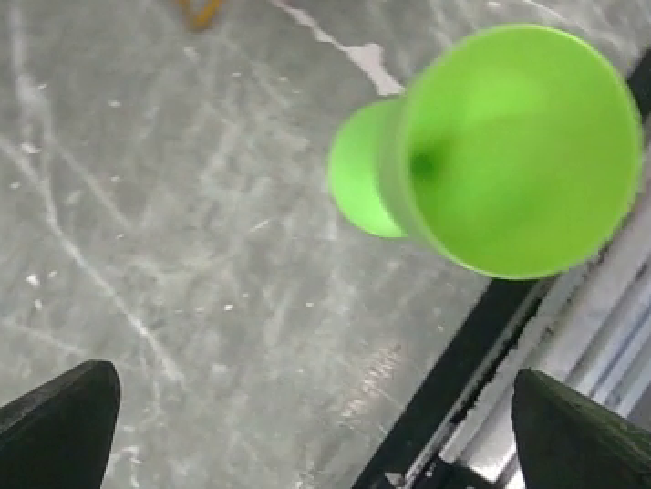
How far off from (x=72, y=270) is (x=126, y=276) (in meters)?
0.03

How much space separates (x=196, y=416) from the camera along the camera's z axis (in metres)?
0.39

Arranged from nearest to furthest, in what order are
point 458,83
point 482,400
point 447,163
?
point 458,83, point 447,163, point 482,400

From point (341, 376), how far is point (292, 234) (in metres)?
0.09

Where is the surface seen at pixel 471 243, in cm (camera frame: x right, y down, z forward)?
(5.6, 0.0, 27.7)

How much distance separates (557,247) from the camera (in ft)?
0.83

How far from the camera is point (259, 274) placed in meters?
0.39

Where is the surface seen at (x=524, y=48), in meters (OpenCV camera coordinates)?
(0.067, -0.066, 0.245)

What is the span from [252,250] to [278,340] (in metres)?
0.05

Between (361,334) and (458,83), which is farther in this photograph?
(361,334)

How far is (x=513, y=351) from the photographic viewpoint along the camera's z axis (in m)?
0.42

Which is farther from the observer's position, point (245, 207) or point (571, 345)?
point (571, 345)

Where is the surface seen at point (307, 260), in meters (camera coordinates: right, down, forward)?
(-0.010, 0.009, 0.393)

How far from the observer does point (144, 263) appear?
37.8cm

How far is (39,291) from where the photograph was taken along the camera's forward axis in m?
0.37

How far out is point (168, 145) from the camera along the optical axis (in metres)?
0.38

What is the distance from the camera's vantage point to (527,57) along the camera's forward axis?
0.25m

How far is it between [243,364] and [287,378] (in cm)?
2.6

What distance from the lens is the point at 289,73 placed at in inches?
15.14

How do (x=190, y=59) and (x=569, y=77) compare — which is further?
(x=190, y=59)

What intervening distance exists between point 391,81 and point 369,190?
0.226 ft

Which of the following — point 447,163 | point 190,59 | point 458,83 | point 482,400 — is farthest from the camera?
point 482,400

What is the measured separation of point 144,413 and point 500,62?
0.26m
